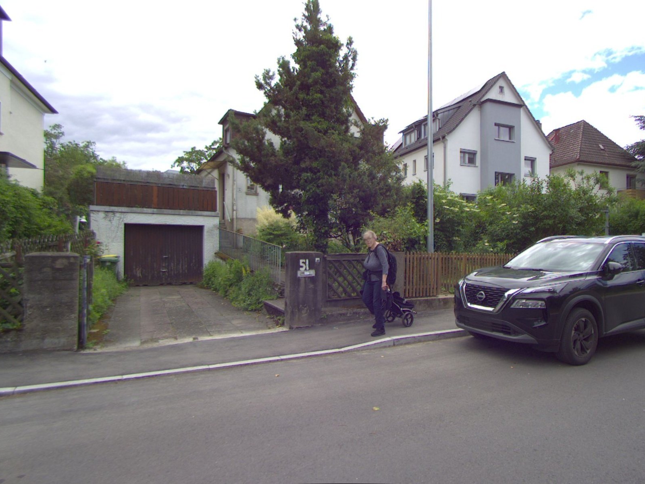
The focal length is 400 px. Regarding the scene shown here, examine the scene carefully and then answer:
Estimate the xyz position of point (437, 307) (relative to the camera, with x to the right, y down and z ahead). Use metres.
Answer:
(2.43, 1.34, 8.24)

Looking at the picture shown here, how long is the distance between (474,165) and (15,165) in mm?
25130

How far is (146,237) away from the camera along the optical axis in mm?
13691

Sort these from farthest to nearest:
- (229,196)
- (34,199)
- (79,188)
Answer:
(79,188)
(229,196)
(34,199)

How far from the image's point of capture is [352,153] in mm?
10958

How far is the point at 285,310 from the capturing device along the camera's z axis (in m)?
6.78

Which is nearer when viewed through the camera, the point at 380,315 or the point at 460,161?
the point at 380,315

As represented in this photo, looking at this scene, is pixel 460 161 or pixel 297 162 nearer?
pixel 297 162

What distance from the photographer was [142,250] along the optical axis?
13608 mm

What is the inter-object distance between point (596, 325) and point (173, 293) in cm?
984

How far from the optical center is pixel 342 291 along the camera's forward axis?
27.7 feet

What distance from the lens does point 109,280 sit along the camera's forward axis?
33.0ft

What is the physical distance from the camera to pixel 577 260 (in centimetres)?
743

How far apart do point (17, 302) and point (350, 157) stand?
26.2 feet

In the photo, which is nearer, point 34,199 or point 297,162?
point 297,162

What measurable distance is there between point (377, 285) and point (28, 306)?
4.70 metres

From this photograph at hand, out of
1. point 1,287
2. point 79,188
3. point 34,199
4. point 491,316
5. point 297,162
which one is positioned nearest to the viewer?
point 491,316

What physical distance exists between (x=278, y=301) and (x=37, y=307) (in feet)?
12.6

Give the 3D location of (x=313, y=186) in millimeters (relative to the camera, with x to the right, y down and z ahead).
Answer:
(-198, -1247, 9373)

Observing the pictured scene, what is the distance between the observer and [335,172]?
388 inches

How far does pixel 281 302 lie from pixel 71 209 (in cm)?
1590

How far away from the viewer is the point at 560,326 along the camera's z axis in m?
4.84

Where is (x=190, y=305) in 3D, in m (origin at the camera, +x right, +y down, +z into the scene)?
(-2.95, 1.36, 9.09)
